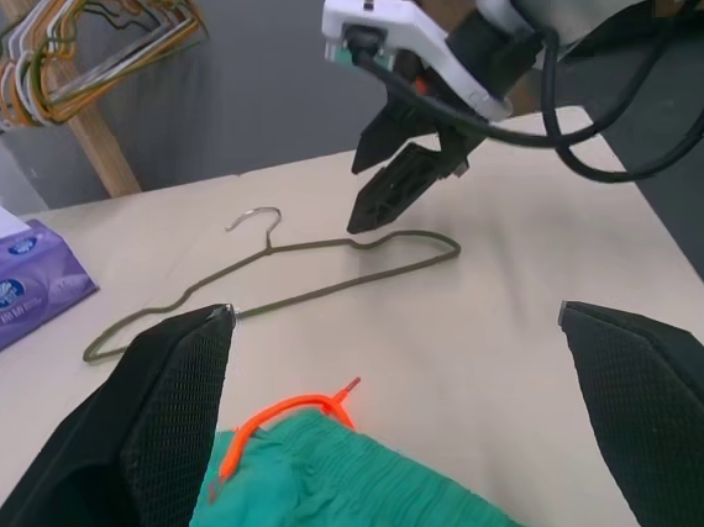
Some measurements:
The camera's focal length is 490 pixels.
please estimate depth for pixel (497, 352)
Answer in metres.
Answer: Around 0.238 metres.
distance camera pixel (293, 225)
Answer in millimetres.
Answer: Its depth is about 433 millimetres.
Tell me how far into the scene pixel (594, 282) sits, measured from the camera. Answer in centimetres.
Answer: The depth is 26.1 centimetres.
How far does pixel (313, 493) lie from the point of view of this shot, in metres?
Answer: It's roughly 0.190 metres from the lens.
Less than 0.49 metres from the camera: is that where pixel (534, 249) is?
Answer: Yes
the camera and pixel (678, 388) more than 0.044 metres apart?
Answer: Yes
